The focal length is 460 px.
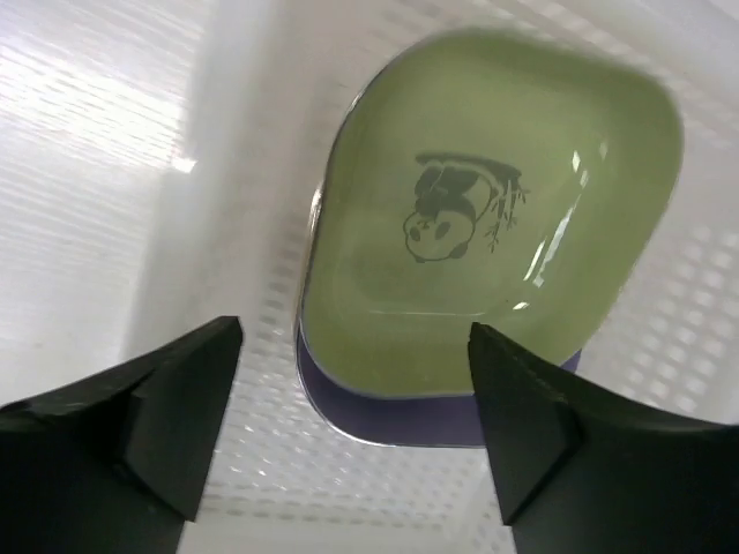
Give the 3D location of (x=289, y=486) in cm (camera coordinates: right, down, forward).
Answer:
(-5.0, 12.8, 28.2)

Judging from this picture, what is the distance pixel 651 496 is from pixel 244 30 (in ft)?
0.76

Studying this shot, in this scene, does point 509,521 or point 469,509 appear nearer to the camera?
point 509,521

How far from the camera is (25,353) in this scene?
0.732 feet

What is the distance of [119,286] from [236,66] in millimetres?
123

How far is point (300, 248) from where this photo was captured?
0.796 feet

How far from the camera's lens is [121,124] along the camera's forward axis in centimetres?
20.7

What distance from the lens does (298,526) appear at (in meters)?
0.29

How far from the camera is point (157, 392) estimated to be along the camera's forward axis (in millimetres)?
100

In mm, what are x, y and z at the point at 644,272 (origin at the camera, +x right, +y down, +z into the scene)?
(195, -6, 318)

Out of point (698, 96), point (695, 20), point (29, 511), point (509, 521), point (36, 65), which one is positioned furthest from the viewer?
point (698, 96)

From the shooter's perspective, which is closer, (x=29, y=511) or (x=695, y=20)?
(x=29, y=511)

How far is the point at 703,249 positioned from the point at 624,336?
0.282ft

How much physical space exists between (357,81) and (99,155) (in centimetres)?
12.7

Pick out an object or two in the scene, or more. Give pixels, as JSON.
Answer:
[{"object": "green panda-marked plate", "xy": [491, 219]}]

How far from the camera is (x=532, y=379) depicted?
9.6 centimetres

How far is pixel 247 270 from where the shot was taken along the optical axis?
240mm

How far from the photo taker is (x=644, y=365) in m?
0.34
